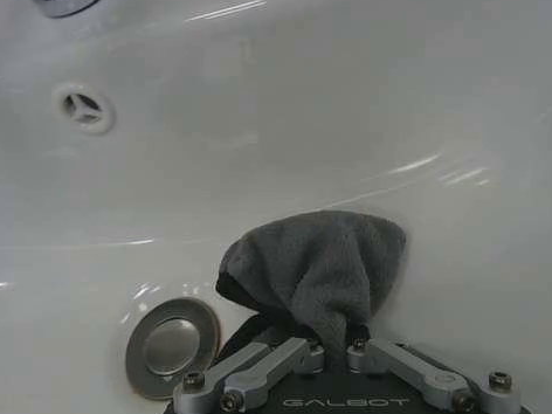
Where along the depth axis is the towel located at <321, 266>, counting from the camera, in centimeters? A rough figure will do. 18 cm
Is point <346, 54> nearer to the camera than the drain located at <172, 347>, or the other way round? point <346, 54>
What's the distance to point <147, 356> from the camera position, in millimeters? 271 mm
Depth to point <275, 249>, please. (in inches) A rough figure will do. 8 in
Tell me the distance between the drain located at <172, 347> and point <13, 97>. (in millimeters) 159 mm
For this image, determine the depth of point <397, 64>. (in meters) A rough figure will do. 0.20 m
